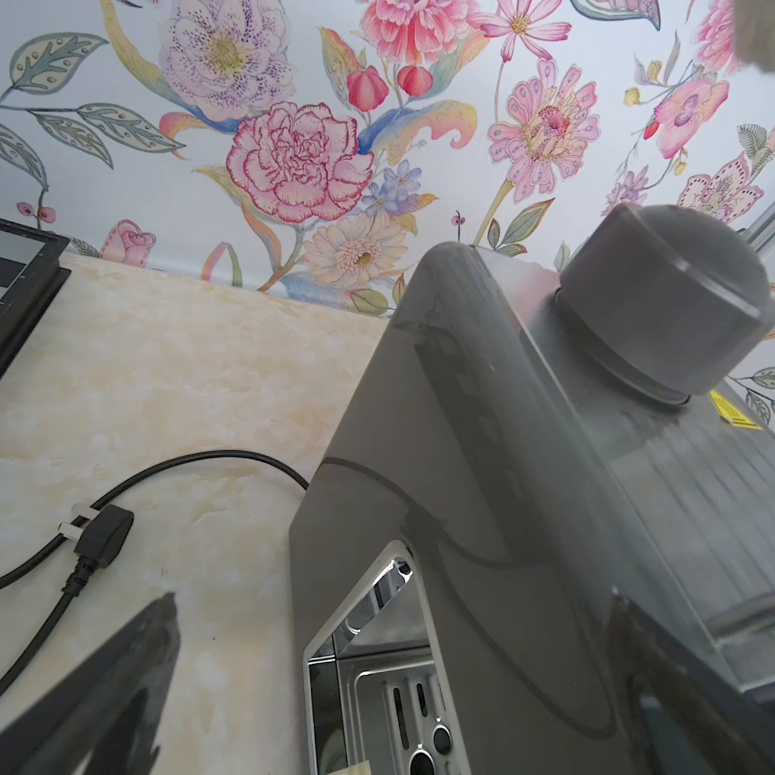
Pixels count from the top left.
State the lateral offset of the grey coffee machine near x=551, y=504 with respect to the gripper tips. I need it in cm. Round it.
4 to the right

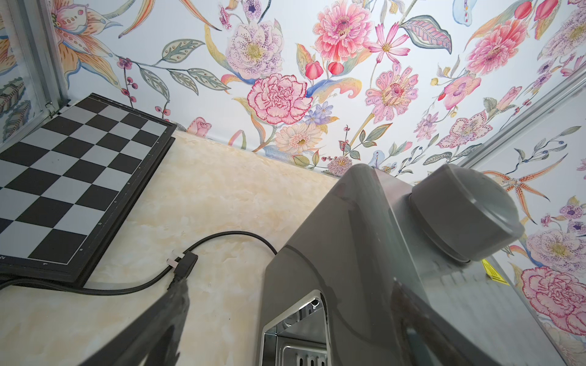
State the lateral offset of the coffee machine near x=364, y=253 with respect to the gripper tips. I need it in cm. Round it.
5 to the right

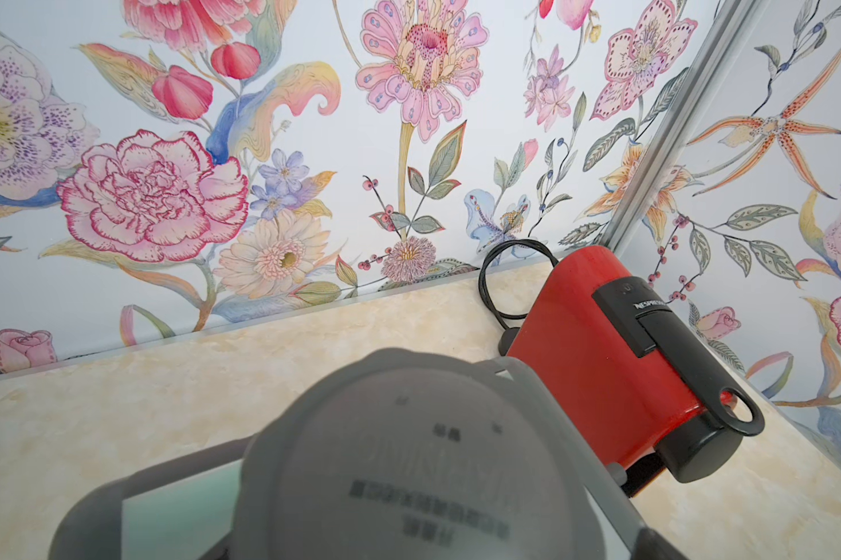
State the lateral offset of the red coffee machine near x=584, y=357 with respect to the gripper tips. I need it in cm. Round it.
13 to the right

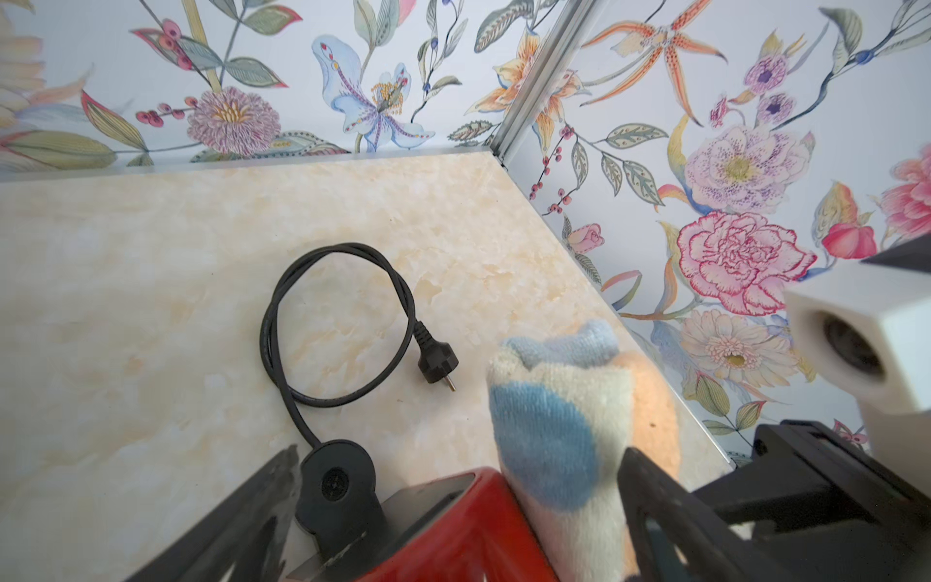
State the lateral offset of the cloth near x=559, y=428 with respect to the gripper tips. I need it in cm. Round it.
3 to the right

